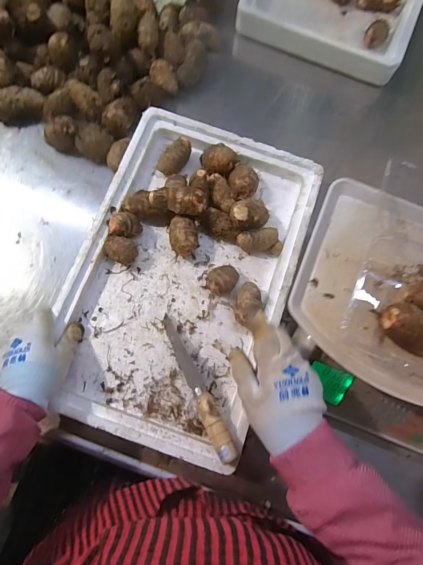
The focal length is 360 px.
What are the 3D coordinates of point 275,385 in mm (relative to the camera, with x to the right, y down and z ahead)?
(63, 101, 352)

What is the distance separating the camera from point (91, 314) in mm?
518

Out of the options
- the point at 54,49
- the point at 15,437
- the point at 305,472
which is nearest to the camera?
the point at 305,472

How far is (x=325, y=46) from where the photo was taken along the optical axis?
2.097 feet

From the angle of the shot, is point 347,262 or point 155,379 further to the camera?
point 155,379

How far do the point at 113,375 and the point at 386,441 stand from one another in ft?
1.304

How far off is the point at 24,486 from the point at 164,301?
294 millimetres

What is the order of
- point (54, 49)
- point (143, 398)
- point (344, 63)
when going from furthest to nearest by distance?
point (344, 63) > point (54, 49) > point (143, 398)

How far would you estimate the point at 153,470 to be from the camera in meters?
0.482

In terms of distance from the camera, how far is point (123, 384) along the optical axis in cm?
49.2

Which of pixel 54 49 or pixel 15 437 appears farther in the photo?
pixel 54 49

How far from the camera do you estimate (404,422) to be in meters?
0.473

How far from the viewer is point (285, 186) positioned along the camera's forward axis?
589mm

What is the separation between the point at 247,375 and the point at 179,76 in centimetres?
51.1

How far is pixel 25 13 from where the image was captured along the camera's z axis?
558 mm

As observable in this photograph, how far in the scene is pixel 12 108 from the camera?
57.4 centimetres

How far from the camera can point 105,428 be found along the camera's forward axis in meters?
0.448

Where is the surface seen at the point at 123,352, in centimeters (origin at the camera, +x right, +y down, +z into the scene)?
(-12.4, 9.8, 50.3)

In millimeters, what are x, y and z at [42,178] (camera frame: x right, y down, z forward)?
(-279, -172, 587)

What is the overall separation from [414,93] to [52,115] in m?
0.652

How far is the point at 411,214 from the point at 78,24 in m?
0.603

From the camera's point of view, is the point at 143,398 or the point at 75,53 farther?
the point at 75,53

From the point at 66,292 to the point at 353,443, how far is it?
1.512 ft
